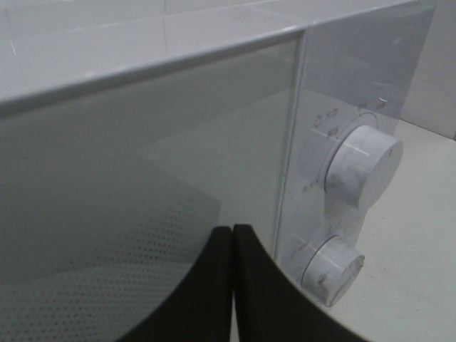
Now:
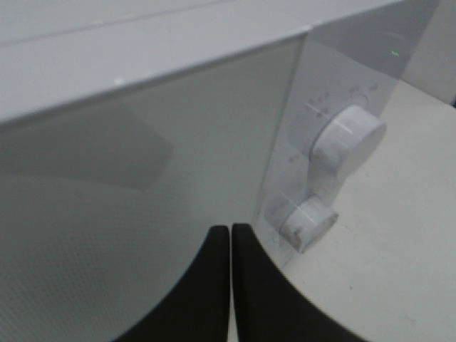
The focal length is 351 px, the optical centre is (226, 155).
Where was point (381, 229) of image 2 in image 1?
[411, 275]
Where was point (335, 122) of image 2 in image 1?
[347, 145]
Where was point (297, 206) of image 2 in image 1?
[317, 251]
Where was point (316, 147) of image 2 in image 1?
[331, 174]
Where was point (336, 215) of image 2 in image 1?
[362, 257]
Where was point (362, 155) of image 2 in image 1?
[382, 180]
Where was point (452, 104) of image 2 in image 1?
[454, 139]
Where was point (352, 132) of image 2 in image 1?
[367, 153]
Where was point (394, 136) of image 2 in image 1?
[404, 175]
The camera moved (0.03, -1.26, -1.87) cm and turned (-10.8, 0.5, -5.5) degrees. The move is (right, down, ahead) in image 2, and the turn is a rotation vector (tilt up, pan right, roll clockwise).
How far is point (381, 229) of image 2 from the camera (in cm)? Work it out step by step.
In image 1: (411, 275)
Lens distortion: small
Without the rotation = (411, 275) rotated by (10.8, -0.5, 5.5) degrees = (390, 220)
Parallax in x = 390 - 381 = 9 px, too small to triangulate
Estimated depth ≈ 37.2 cm
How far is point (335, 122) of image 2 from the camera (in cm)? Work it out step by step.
In image 1: (347, 145)
Lens distortion: small
Without the rotation = (347, 145) rotated by (10.8, -0.5, 5.5) degrees = (350, 90)
Parallax in y = 90 - 122 = -32 px
Pixels from centre = 90 - 155 = -65 px
Depth = (focal length × move down - pixels from centre × move ahead) / parallax = (351 × (-1.26) - (-65) × (-1.87)) / (-32) = (-442.26 - 121.55) / (-32) = -563.81 / (-32) = 17.6 cm
